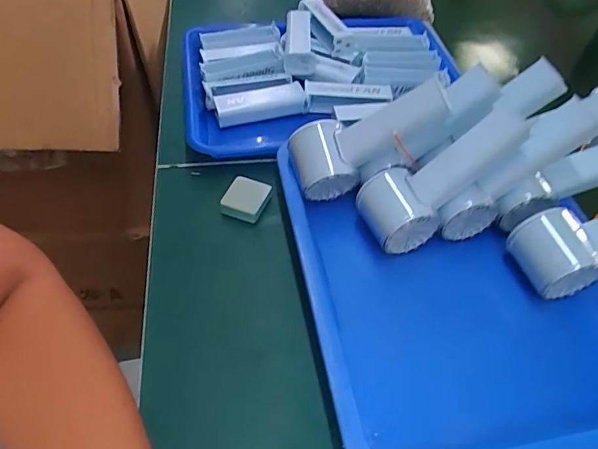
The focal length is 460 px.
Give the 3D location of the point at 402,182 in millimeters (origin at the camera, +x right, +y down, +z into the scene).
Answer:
(91, -37, 409)

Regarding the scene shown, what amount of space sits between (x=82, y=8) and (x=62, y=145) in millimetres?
146

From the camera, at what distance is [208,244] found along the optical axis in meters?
0.420

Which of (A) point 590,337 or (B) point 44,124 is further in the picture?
(B) point 44,124

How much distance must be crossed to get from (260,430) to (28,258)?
0.191 metres

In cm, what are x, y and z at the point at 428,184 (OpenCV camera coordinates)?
(11.1, -3.4, 39.7)

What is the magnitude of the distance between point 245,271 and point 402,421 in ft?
0.679

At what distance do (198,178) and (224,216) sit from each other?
0.205 ft

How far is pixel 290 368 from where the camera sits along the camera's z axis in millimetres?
352

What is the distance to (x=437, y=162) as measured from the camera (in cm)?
39.2

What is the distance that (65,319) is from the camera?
0.290m

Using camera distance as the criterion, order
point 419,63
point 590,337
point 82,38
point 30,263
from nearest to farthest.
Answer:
1. point 30,263
2. point 590,337
3. point 82,38
4. point 419,63

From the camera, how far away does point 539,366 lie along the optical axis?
0.407m

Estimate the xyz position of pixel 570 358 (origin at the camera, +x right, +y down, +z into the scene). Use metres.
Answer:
(0.232, 0.114, 0.396)

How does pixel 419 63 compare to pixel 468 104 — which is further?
pixel 419 63

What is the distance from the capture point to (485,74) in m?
0.395

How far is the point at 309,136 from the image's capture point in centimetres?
42.8

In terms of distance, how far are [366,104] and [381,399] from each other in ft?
1.025

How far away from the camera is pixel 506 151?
1.225 ft

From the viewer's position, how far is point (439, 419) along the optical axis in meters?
0.426

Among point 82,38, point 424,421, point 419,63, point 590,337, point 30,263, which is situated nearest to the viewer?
point 30,263

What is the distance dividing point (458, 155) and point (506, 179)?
0.050m

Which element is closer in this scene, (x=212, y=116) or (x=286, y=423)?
(x=286, y=423)
